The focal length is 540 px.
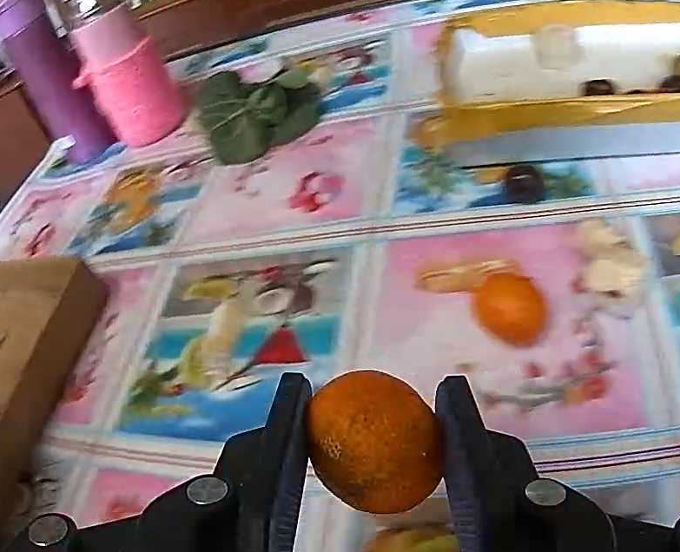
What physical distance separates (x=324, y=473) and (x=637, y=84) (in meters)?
0.386

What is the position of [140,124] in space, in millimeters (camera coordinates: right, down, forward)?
(-205, -151, 501)

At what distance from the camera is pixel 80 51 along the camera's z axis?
0.450 m

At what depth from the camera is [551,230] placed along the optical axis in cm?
27.7

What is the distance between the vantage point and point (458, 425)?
9.9 cm

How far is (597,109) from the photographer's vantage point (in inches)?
10.76

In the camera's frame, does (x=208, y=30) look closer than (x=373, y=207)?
No

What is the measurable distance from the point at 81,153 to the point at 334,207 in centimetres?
36.2

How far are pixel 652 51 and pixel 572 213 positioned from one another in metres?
0.222

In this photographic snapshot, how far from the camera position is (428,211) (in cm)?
31.9

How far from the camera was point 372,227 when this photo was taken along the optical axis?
1.058 feet

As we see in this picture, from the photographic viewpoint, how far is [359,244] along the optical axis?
316 mm

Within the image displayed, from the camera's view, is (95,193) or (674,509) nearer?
(674,509)

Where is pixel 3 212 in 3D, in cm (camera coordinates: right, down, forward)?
(-38.6, -6.8, 51.9)

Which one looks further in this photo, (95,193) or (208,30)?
(208,30)

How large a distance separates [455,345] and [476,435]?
0.155m

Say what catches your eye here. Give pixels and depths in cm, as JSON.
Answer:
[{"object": "tangerine", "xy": [374, 455], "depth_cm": 10.1}]

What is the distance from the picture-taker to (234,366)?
28.0cm
